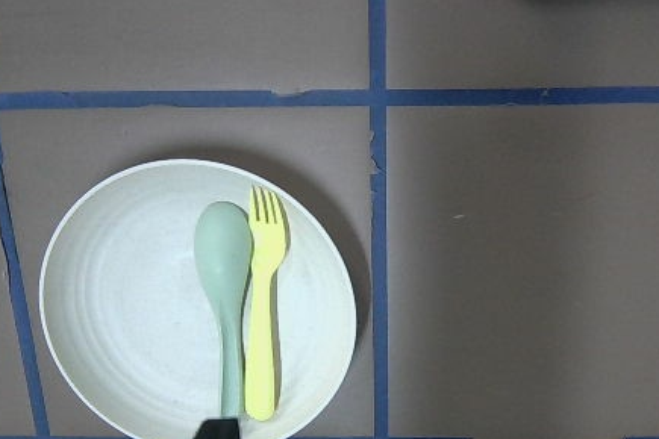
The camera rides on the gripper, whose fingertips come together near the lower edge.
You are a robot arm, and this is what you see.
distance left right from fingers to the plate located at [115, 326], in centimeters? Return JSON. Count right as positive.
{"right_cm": -20.7}

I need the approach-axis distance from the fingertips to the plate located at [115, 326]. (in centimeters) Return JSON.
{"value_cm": 29.6}

